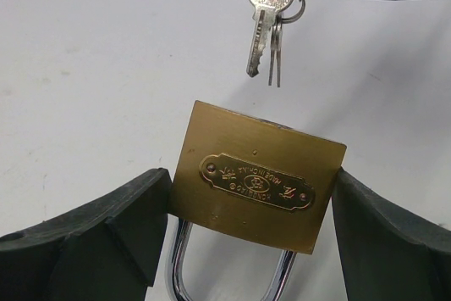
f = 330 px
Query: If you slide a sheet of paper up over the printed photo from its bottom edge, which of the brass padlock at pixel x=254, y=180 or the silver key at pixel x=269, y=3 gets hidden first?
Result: the brass padlock
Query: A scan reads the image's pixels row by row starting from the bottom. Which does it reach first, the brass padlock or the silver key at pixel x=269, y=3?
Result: the brass padlock
